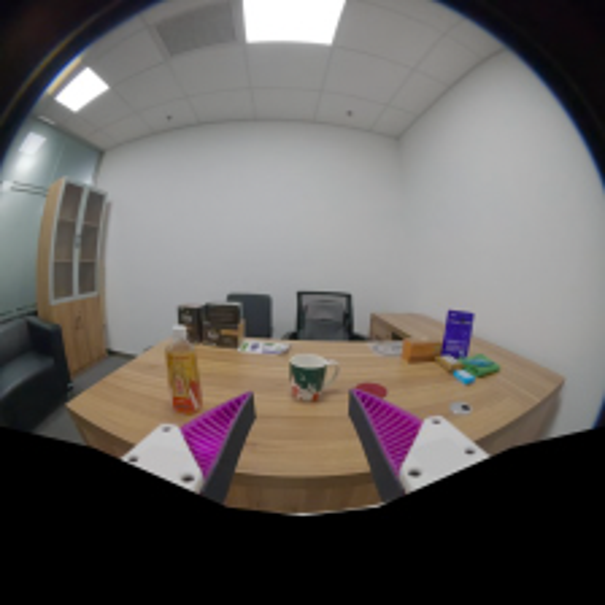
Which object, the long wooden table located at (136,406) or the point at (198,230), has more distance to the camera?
the point at (198,230)
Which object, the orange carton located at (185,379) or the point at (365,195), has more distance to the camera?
the point at (365,195)
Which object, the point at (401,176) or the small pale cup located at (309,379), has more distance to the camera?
the point at (401,176)
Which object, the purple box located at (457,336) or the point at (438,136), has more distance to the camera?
the point at (438,136)
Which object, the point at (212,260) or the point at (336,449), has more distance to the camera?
the point at (212,260)
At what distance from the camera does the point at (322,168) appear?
190 cm
